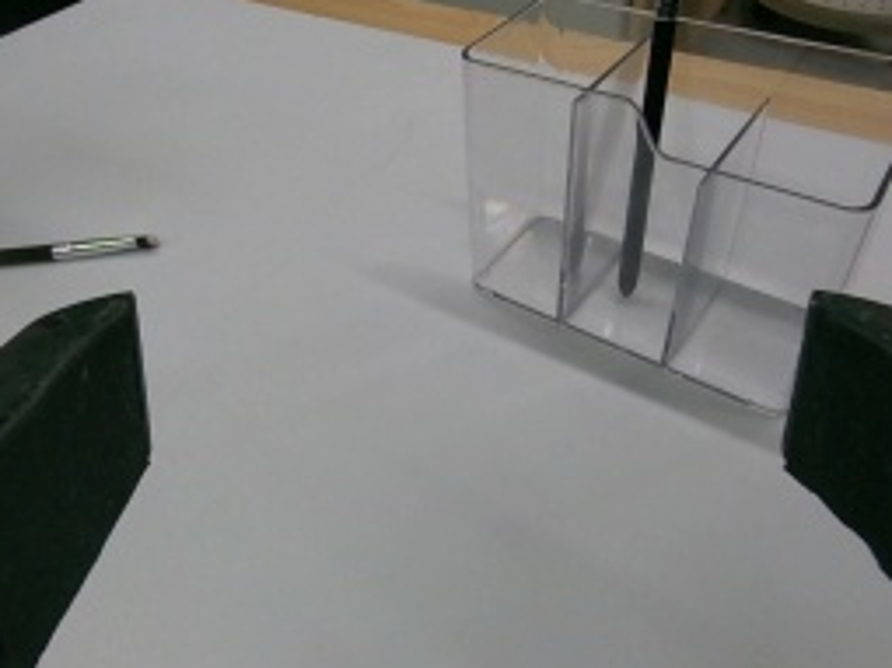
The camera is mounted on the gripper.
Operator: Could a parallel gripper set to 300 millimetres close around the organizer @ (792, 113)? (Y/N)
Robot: Y
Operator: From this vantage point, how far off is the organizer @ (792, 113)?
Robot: Looking through the camera, the organizer @ (792, 113) is about 0.247 metres away.
